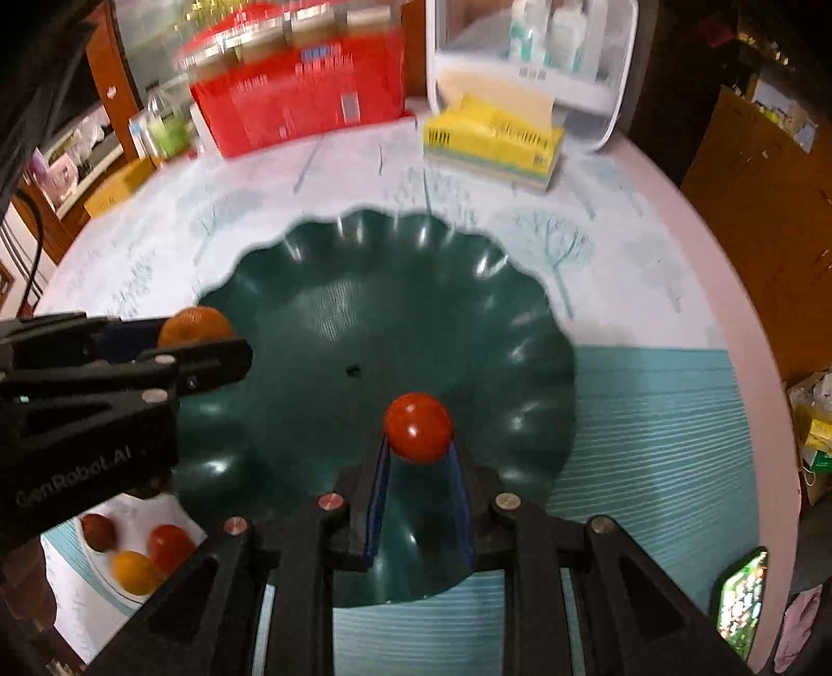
Q1. From what you can see, is the small red tomato at (417, 423) narrow enough to fit between fingers opened to 1 cm?
a) No
b) Yes
A1. a

Q2. In terms of the image's left and right, which way does the small red tomato at (417, 423) go to reach the small orange fruit at (195, 325)?
a) right
b) left
A2. b

